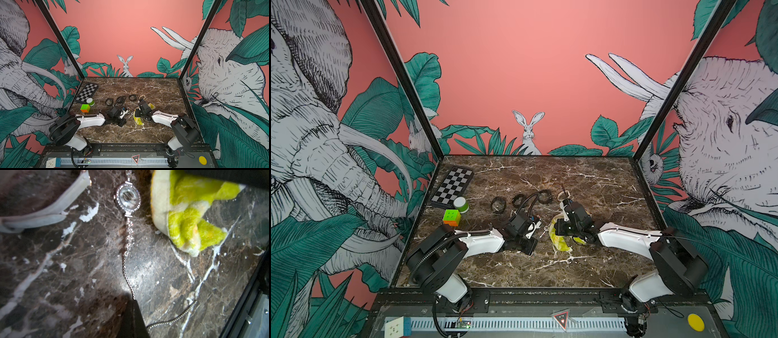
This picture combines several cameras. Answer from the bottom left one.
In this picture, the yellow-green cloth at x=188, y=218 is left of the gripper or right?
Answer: Right.
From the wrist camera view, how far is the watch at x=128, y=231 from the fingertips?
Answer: 7.0 centimetres.
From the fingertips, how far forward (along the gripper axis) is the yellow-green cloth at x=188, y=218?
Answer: 3.2 centimetres.
